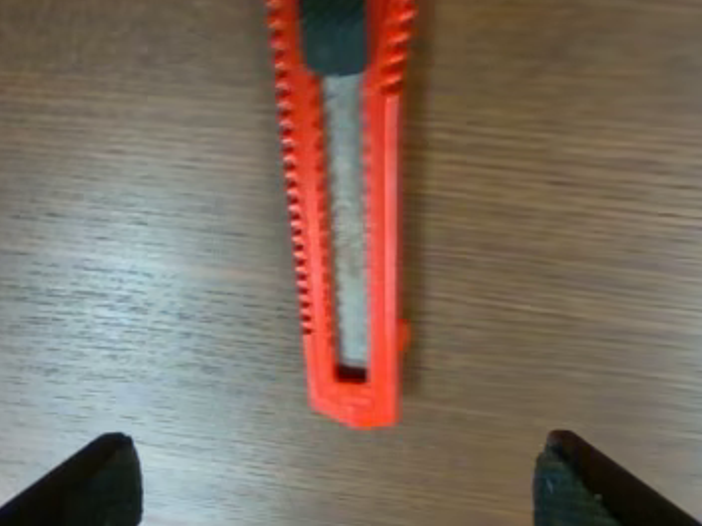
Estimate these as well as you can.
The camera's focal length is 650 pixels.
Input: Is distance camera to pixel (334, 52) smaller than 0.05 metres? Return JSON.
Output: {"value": false}
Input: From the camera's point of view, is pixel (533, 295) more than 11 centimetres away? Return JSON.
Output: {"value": true}
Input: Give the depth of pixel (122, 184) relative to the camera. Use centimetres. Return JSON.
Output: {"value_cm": 15.9}
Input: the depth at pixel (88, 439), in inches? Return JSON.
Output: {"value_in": 8.4}
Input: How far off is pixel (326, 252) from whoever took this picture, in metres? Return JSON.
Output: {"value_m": 0.149}
